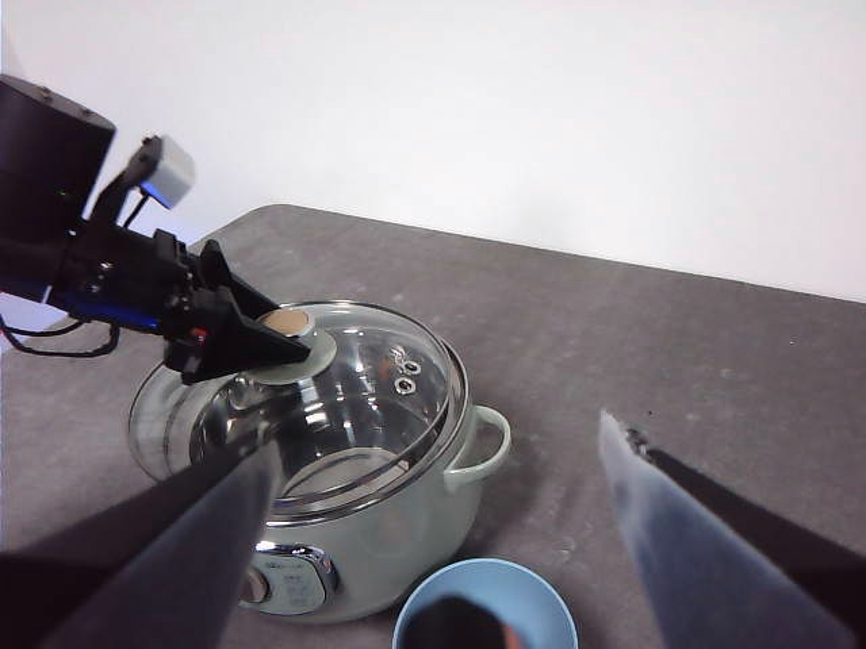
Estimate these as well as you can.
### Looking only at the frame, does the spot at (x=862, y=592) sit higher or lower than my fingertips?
lower

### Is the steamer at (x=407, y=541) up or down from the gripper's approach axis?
down

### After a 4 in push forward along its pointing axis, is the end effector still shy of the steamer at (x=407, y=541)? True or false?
true

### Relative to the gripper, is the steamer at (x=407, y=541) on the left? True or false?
true

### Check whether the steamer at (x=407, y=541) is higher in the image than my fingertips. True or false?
false

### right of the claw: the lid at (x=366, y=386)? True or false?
false

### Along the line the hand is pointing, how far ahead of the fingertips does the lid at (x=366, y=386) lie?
about 37.9 cm

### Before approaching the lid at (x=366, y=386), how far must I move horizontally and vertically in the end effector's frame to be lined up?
7.0 cm to the left / 18.1 cm down

